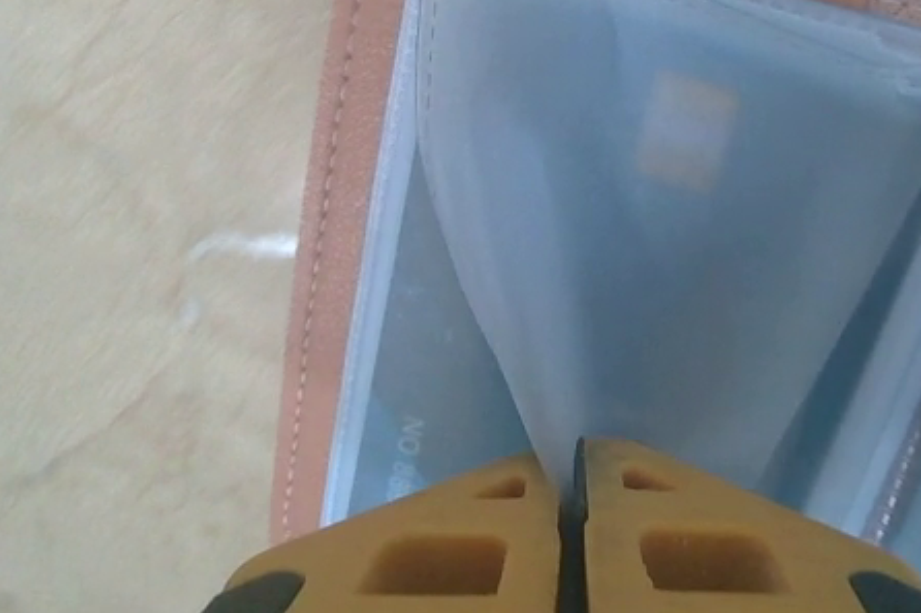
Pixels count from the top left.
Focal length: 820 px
Which way in the frame, right or left, does the card holder near (354, 112) need to be nudged to align with the gripper?
a: left
b: right

b

Which vertical direction in image space increases the gripper's clearance from the card holder near (354, 112)?
a: down
b: up

a

